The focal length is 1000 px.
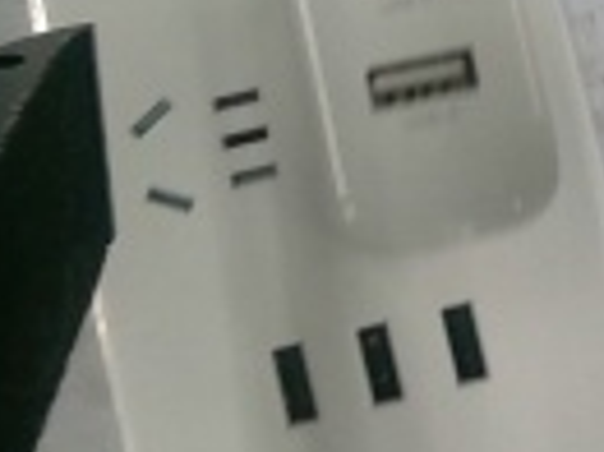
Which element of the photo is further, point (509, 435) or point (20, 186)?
point (509, 435)

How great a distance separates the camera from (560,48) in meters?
0.159

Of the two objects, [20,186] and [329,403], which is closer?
[20,186]

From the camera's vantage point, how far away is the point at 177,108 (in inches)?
6.40

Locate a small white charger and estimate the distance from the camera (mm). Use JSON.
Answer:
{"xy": [421, 53], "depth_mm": 160}

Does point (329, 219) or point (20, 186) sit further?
point (329, 219)

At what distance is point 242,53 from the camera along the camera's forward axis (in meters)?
0.162

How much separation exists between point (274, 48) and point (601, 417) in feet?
0.258

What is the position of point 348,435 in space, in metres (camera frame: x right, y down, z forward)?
(0.008, 0.033, 0.162)

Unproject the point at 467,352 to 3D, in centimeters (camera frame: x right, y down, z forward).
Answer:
(2.6, 2.0, 16.0)

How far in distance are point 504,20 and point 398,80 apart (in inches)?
0.78

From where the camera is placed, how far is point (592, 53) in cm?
18.8

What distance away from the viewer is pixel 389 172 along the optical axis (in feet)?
0.527

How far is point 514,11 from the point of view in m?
0.159

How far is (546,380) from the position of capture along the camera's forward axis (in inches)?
6.28

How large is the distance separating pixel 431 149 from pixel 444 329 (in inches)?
1.13

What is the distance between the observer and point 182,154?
163 mm
